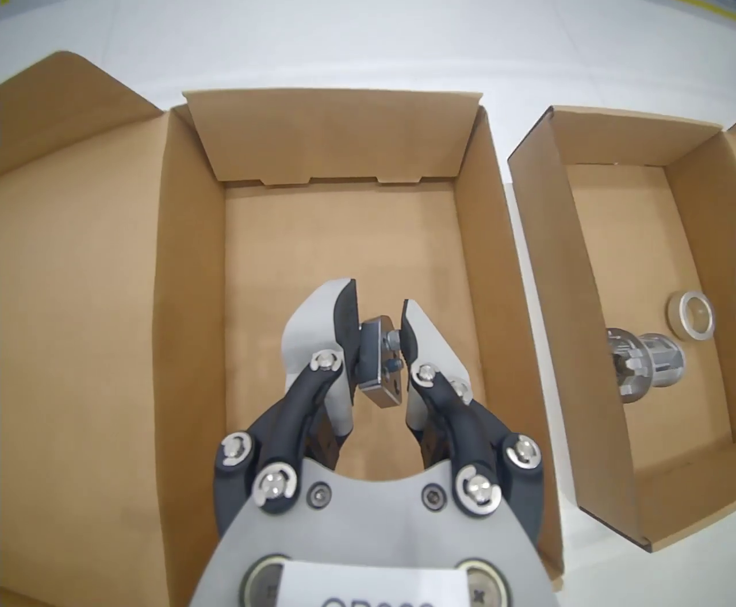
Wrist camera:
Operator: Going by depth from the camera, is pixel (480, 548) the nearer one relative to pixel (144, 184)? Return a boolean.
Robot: true
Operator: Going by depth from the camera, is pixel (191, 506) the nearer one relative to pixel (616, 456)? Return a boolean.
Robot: true
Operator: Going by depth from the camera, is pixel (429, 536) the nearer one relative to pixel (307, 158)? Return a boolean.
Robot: true
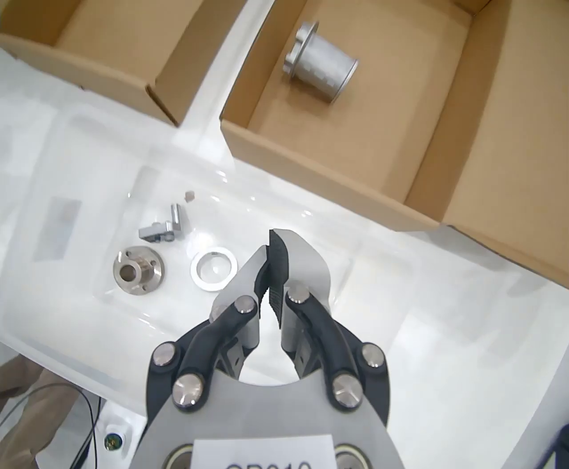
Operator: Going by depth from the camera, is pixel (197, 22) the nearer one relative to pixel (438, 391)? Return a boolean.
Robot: true
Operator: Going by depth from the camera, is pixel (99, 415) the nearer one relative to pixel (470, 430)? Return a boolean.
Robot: false
